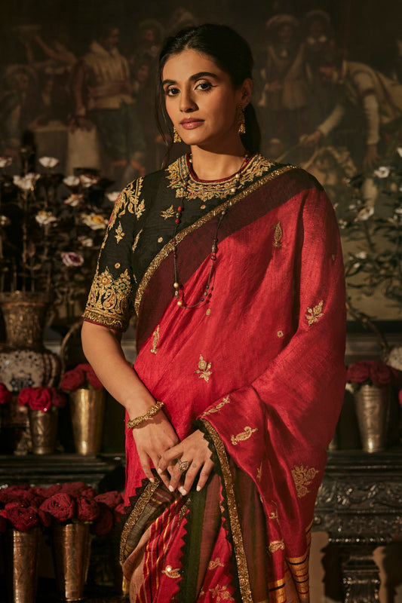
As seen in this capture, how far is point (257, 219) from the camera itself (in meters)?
1.40

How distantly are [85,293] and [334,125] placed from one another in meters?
1.43

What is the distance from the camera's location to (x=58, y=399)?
117 inches

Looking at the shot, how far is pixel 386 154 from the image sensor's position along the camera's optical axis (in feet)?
11.4

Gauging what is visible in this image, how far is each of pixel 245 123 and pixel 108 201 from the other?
2044 mm

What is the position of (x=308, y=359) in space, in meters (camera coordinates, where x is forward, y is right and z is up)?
(1.31, 0.19, -0.10)

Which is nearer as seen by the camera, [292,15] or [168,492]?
[168,492]

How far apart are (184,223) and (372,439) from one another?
6.05ft

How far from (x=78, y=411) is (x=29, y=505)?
66cm

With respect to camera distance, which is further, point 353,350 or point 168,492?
point 353,350

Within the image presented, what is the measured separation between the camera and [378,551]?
317 centimetres

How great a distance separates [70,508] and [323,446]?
49.9 inches

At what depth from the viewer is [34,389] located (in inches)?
117

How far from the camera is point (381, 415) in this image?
299cm

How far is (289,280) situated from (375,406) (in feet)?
5.82

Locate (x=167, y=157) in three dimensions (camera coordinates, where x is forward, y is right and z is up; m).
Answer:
(1.61, -0.07, 0.32)

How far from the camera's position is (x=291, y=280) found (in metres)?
1.37

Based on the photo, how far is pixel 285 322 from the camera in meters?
1.36

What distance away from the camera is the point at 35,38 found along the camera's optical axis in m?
3.59

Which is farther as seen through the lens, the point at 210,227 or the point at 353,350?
the point at 353,350

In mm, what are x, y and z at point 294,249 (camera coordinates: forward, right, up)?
(1381, 176, 97)
